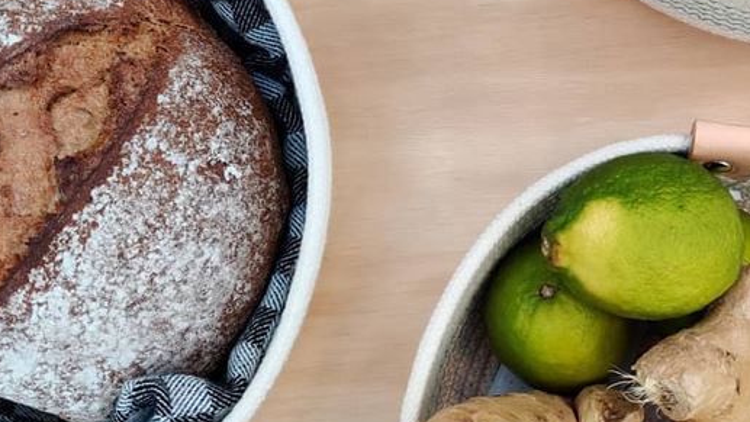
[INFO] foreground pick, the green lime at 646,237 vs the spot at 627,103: green lime at 646,237
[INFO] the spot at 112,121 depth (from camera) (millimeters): 571
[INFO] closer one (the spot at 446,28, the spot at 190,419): spot at 190,419
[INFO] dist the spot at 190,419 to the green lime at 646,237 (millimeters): 160
